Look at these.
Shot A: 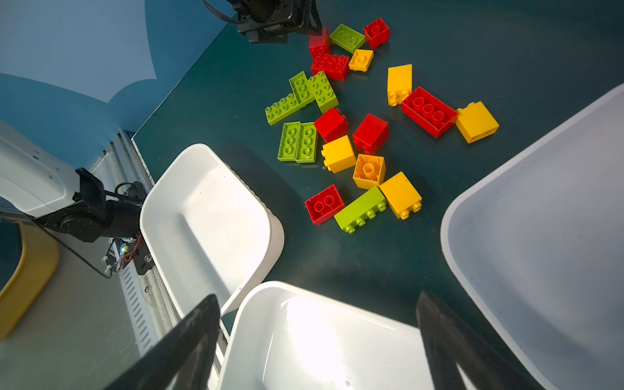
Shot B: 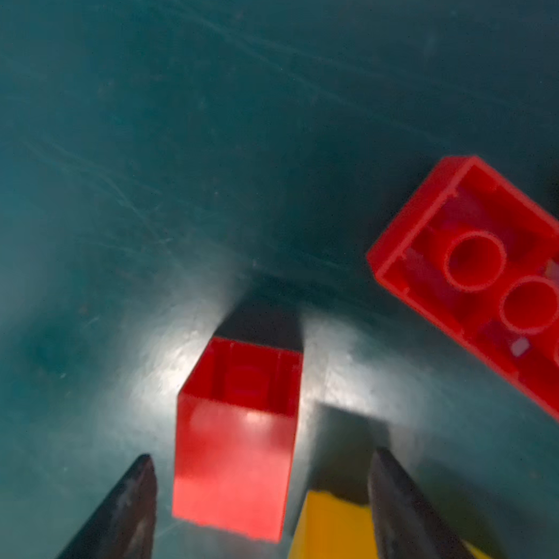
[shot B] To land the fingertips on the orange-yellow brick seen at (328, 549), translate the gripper 23mm right, 31mm down and 2mm back.
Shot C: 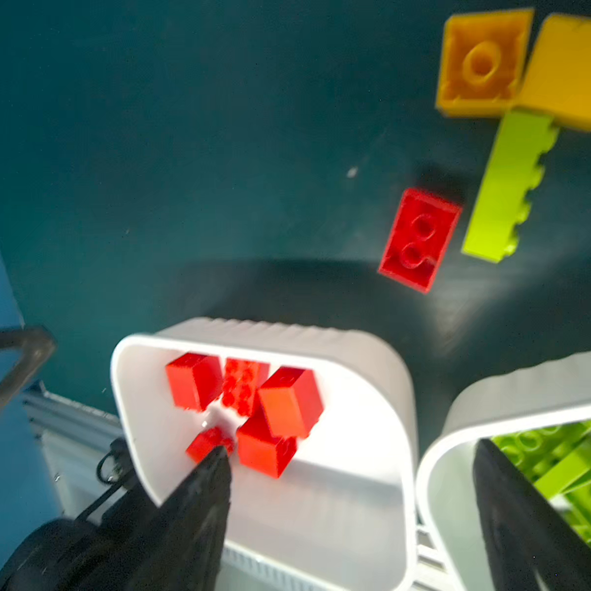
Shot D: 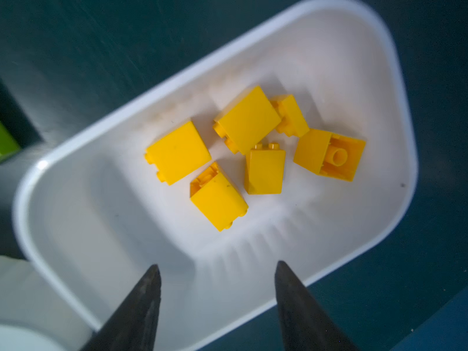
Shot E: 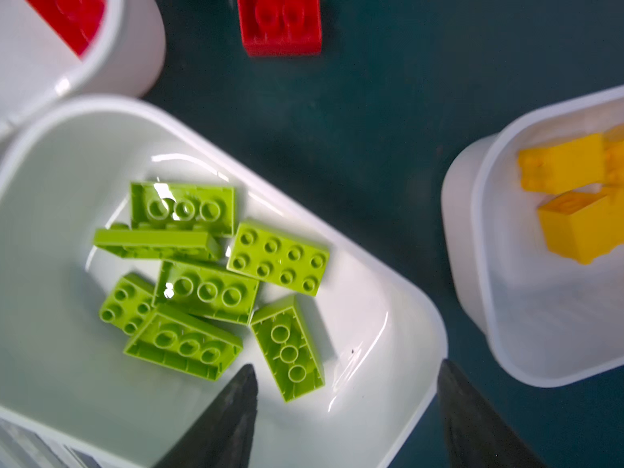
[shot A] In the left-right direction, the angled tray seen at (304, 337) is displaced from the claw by 9mm left.
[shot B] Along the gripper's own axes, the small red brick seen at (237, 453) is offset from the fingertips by 4mm left, 5mm up and 1mm forward.
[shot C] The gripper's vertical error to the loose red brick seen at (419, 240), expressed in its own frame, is 18mm up.
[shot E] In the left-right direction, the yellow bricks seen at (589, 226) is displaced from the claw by 183mm right.
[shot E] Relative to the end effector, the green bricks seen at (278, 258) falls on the left.
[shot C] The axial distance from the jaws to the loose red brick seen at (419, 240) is 114mm.
